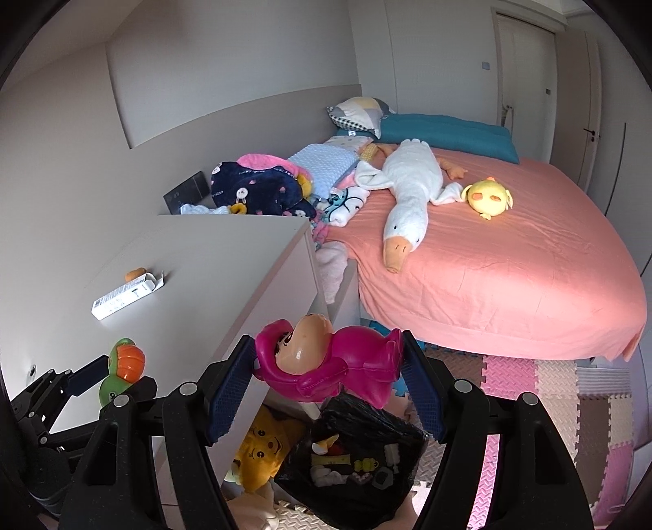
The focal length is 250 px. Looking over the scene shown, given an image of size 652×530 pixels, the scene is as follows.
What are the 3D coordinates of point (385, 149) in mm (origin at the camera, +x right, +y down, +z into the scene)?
(377, -795, 1422)

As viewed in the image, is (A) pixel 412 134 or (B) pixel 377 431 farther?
(A) pixel 412 134

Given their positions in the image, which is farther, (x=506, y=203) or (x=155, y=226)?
(x=506, y=203)

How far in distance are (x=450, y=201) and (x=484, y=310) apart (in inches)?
18.35

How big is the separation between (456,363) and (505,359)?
250 mm

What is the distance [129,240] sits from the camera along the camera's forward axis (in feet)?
1.668

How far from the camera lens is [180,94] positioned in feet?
1.722

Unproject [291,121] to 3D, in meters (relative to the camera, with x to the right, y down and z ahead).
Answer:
(-0.179, -0.807, 1.135)

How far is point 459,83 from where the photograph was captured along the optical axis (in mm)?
1769

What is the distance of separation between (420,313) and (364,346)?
2.680ft

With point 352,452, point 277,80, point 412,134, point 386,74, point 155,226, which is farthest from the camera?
point 386,74

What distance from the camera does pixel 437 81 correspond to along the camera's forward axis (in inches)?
72.63

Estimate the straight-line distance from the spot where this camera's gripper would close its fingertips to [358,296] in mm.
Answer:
792

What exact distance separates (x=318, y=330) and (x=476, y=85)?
3019 millimetres

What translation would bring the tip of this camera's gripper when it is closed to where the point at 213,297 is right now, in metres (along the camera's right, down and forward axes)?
(-0.151, -0.005, 0.182)

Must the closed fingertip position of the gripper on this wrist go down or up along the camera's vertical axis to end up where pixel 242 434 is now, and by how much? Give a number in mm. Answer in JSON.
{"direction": "down", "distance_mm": 210}

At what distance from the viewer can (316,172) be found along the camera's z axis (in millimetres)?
877

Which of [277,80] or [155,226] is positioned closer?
[155,226]

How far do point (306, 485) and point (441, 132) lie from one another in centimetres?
203.6

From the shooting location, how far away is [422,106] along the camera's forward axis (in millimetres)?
2108

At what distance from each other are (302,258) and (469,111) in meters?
2.797

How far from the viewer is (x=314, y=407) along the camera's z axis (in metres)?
0.598

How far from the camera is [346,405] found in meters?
0.672

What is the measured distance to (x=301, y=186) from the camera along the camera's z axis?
72.9 centimetres

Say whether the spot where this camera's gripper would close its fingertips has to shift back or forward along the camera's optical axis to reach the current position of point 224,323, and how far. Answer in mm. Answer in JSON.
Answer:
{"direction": "forward", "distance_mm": 149}

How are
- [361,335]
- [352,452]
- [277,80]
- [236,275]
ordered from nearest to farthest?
[361,335]
[236,275]
[352,452]
[277,80]

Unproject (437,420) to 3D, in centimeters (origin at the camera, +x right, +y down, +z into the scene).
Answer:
(3.5, 4.6, 6.4)
